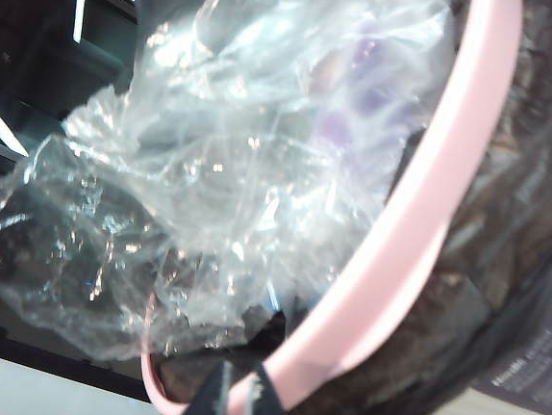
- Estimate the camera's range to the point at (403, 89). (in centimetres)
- Around 14.6 centimetres.
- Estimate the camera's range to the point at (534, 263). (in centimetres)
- Around 12.8 centimetres.
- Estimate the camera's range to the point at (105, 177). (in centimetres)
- Around 18.9 centimetres.
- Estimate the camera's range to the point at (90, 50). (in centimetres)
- Around 287.1 centimetres.
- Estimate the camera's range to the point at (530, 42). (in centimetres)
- Around 12.6 centimetres.
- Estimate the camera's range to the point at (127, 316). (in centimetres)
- Around 20.8 centimetres.
